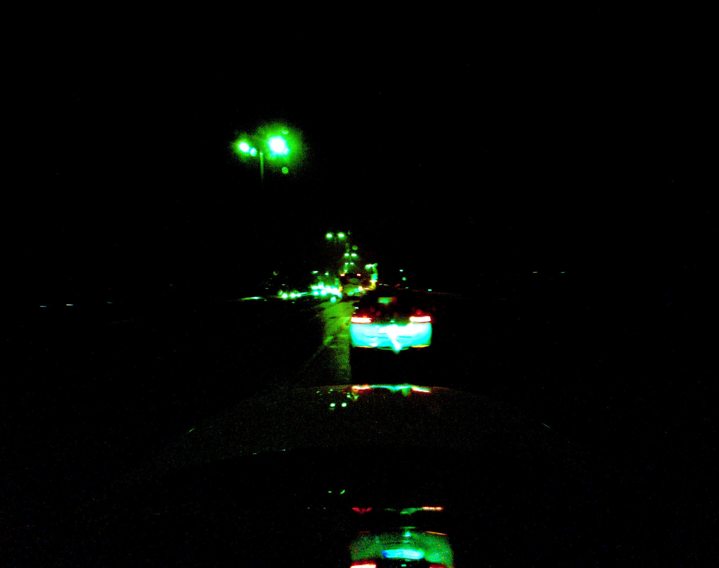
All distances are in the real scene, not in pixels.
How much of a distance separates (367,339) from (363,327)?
0.24m

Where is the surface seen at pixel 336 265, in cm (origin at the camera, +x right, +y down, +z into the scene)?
(-474, -286, 4560)

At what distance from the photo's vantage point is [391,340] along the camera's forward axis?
507cm

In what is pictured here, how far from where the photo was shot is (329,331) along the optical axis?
9.17 metres

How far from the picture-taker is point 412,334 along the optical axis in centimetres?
516

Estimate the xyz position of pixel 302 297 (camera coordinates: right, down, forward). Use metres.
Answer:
(-5.28, 1.30, 23.03)

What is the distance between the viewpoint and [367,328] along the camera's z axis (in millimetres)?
5182

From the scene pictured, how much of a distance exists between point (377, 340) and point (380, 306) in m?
0.65

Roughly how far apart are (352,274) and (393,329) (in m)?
26.6

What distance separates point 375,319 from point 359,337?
45cm

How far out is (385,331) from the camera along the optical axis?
201 inches

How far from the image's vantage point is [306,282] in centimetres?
6932

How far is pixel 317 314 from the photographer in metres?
14.8

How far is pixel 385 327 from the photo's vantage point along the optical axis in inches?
202

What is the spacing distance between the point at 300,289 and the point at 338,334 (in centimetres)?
6261

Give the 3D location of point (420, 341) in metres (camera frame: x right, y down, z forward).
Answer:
(1.06, 1.10, 5.11)

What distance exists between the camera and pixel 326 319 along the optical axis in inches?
495
